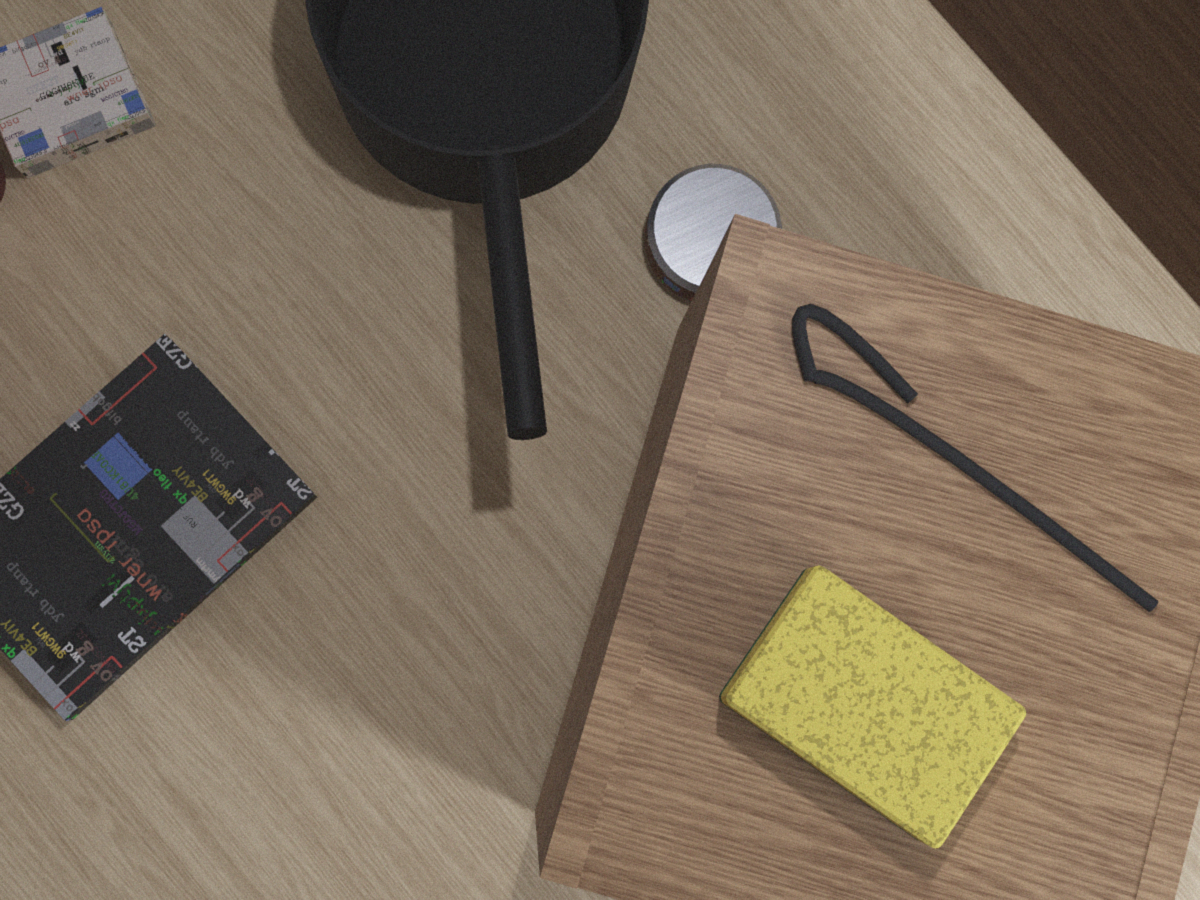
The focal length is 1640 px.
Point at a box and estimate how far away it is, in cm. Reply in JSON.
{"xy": [68, 93], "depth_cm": 102.6}
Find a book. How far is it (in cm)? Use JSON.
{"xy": [131, 524], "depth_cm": 100.7}
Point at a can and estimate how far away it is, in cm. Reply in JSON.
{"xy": [700, 221], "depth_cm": 102.8}
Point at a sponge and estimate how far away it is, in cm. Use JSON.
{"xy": [873, 705], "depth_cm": 71.7}
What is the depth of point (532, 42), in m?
1.069
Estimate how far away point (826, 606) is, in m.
0.721
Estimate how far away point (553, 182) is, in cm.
105.1
